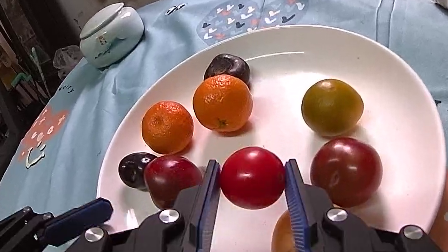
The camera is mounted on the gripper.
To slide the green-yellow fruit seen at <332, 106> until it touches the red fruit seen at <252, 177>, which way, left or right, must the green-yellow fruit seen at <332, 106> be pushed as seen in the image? Left
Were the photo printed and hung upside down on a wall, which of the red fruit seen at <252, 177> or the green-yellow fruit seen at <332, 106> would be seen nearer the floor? The green-yellow fruit
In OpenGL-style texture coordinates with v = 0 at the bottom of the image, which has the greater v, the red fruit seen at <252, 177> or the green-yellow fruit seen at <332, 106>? The green-yellow fruit
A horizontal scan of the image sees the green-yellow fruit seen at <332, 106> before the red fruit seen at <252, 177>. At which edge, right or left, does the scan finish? Left
